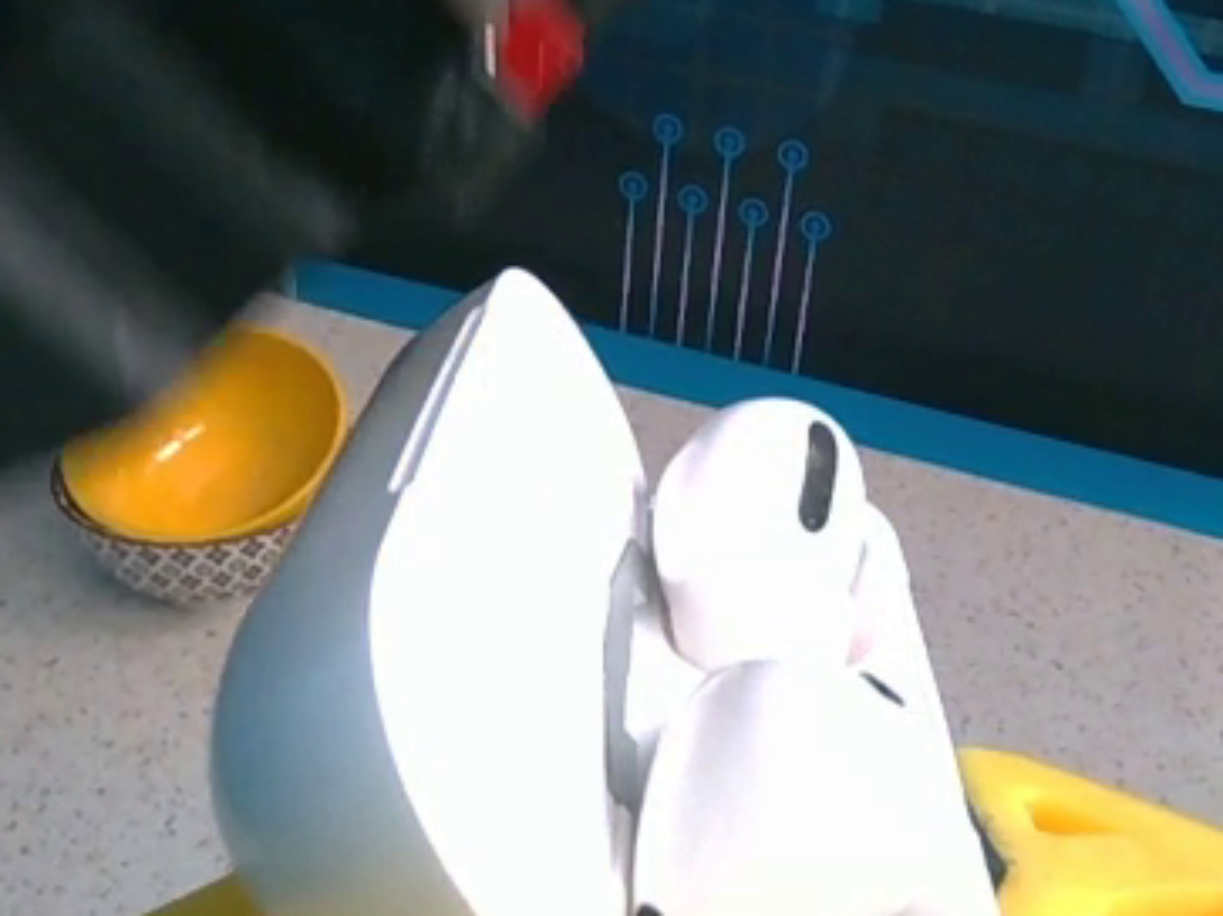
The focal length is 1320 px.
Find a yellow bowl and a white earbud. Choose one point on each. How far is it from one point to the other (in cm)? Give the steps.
Yellow bowl: at (230, 456), depth ≈ 57.0 cm
White earbud: at (759, 506), depth ≈ 8.8 cm
Gap across the image ≈ 23.5 cm
Depth gap = 57.0 - 8.8 = 48.2 cm
Total distance = √(gap across the image² + depth gap²) = √(23.5² + 48.2²) = 53.6 cm
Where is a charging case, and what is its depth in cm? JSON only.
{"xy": [453, 685], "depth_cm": 5.6}
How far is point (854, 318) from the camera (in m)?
0.760
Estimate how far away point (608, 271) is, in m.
0.795
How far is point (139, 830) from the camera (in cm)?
45.8
